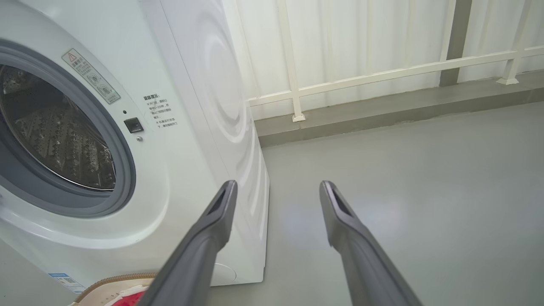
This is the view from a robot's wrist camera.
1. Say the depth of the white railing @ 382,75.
Close to 115.3 cm.
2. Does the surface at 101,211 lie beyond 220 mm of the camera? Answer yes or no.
Yes.
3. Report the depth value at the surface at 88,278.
Somewhere near 56.0 cm.
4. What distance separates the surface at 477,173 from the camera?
Its depth is about 71.4 cm.
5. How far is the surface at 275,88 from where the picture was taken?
I'd estimate 125.1 cm.
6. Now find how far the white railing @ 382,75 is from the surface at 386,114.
Somewhere around 23.7 cm.
